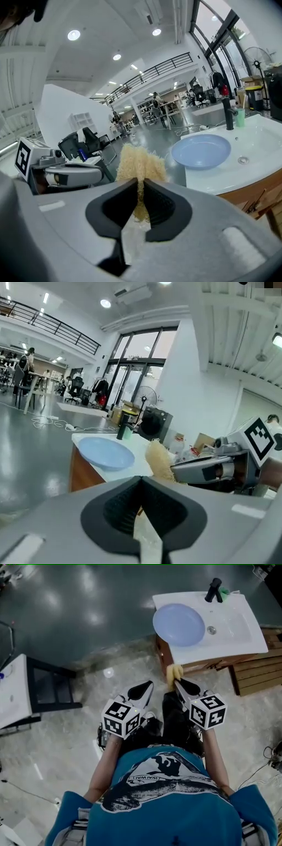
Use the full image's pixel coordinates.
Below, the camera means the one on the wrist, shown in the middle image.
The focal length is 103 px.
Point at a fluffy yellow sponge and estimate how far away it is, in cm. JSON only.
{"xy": [159, 460], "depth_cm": 15.4}
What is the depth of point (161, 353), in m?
3.38
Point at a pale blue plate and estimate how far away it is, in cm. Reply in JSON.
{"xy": [103, 453], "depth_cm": 44.6}
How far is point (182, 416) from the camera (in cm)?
274.7
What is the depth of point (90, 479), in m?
0.40
